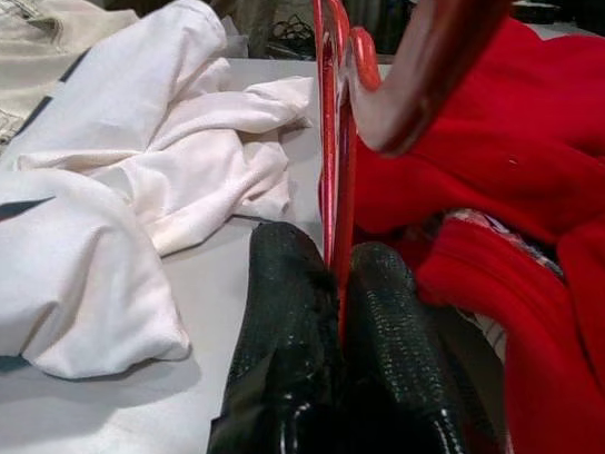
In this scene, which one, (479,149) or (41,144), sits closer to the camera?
(479,149)

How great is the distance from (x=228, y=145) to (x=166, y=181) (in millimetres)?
65

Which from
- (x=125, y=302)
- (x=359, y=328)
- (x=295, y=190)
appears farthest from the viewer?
(x=295, y=190)

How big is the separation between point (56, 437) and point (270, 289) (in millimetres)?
150

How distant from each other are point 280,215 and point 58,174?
5.41 inches

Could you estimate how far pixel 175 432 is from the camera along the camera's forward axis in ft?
0.570

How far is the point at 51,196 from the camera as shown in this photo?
0.685ft

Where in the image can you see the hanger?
(331, 115)

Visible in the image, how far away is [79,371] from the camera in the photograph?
0.616 feet

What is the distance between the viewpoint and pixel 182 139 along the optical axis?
32.9 cm

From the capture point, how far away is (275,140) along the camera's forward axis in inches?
15.13

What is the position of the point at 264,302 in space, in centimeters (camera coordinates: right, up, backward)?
(-0.6, -1.1, -6.9)

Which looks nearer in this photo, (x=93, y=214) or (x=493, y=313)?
(x=493, y=313)

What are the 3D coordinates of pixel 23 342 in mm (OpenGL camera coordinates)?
(-112, -46, -177)

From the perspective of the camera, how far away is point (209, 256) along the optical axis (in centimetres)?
26.7

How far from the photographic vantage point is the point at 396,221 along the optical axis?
0.713ft

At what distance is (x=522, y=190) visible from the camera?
0.177m

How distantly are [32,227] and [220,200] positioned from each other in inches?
4.78
